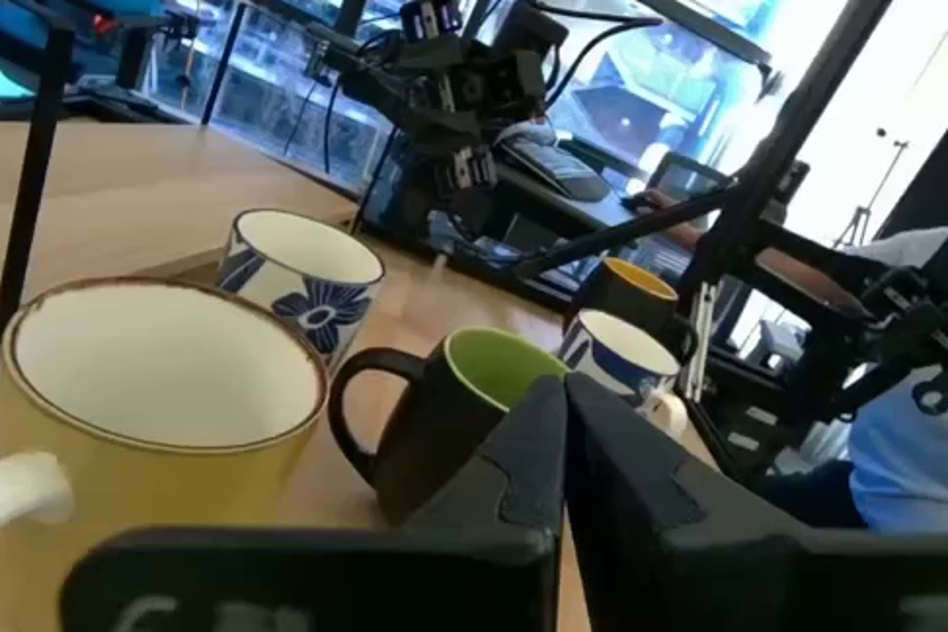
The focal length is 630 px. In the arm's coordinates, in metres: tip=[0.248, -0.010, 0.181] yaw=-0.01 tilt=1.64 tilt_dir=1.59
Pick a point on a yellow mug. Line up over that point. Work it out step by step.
Yellow mug: pixel (157, 400)
Spot straight below the gripper: below the image
Offset right in the image ≈ -0.090 m
Offset up in the image ≈ 0.082 m
Image right, in the arm's axes = (cos(yaw), sin(yaw)) = (cos(-0.01), sin(-0.01)) = (1.000, -0.010)
Image up, in the arm's axes = (-sin(yaw), cos(yaw)) = (0.010, 1.000)
Move = offset right × image right + offset up × image up = -0.090 × (1.000, -0.010) + 0.082 × (0.010, 1.000) = (-0.089, 0.083) m
Target = tip + move = (0.248, -0.010) + (-0.089, 0.083) = (0.159, 0.073) m
Distance to move = √((-0.089)² + 0.083²) = 0.122 m
Lined up to begin with (within 0.02 m)? 0.122 ≥ 0.02, so no
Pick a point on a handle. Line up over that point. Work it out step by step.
Handle: pixel (14, 488)
Spot straight below the gripper: below the image
Offset right in the image ≈ -0.098 m
Offset up in the image ≈ 0.033 m
Image right, in the arm's axes = (cos(yaw), sin(yaw)) = (cos(-0.01), sin(-0.01)) = (1.000, -0.010)
Image up, in the arm's axes = (-sin(yaw), cos(yaw)) = (0.010, 1.000)
Move = offset right × image right + offset up × image up = -0.098 × (1.000, -0.010) + 0.033 × (0.010, 1.000) = (-0.098, 0.034) m
Target = tip + move = (0.248, -0.010) + (-0.098, 0.034) = (0.150, 0.024) m
Distance to move = √((-0.098)² + 0.034²) = 0.104 m
Lined up to begin with (within 0.02 m)? 0.104 ≥ 0.02, so no
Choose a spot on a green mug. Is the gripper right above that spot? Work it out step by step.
Green mug: pixel (504, 367)
Spot straight below the gripper: below the image
Offset right in the image ≈ 0.034 m
Offset up in the image ≈ 0.238 m
Image right, in the arm's axes = (cos(yaw), sin(yaw)) = (cos(-0.01), sin(-0.01)) = (1.000, -0.010)
Image up, in the arm's axes = (-sin(yaw), cos(yaw)) = (0.010, 1.000)
Move = offset right × image right + offset up × image up = 0.034 × (1.000, -0.010) + 0.238 × (0.010, 1.000) = (0.036, 0.238) m
Target = tip + move = (0.248, -0.010) + (0.036, 0.238) = (0.284, 0.228) m
Distance to move = √(0.036² + 0.238²) = 0.241 m
Lined up (within 0.02 m)? 0.241 ≥ 0.02, so no
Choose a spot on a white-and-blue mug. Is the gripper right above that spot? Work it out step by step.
White-and-blue mug: pixel (301, 268)
Spot straight below the gripper: below the image
Offset right in the image ≈ -0.091 m
Offset up in the image ≈ 0.232 m
Image right, in the arm's axes = (cos(yaw), sin(yaw)) = (cos(-0.01), sin(-0.01)) = (1.000, -0.010)
Image up, in the arm's axes = (-sin(yaw), cos(yaw)) = (0.010, 1.000)
Move = offset right × image right + offset up × image up = -0.091 × (1.000, -0.010) + 0.232 × (0.010, 1.000) = (-0.089, 0.233) m
Target = tip + move = (0.248, -0.010) + (-0.089, 0.233) = (0.159, 0.223) m
Distance to move = √((-0.089)² + 0.233²) = 0.249 m
Lined up (within 0.02 m)? 0.249 ≥ 0.02, so no
